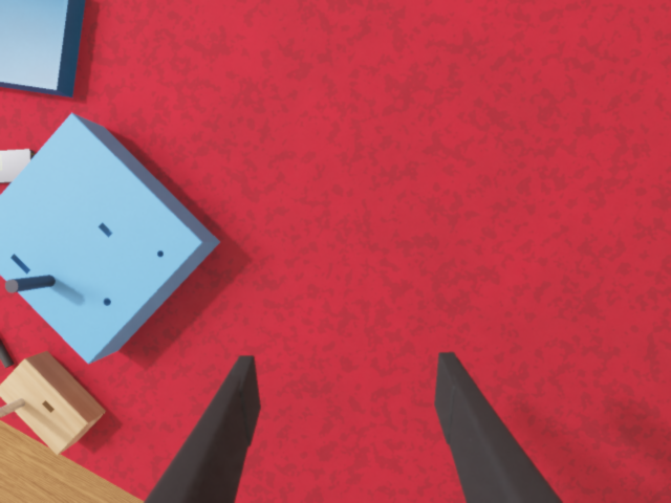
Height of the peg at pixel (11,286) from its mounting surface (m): 0.026 m
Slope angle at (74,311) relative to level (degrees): 0 deg
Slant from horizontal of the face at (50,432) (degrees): 0 deg
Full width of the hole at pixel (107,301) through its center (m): 0.005 m
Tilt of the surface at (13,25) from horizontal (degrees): 0 deg
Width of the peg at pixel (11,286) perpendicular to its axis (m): 0.008 m
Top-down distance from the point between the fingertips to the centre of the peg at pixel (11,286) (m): 0.197 m
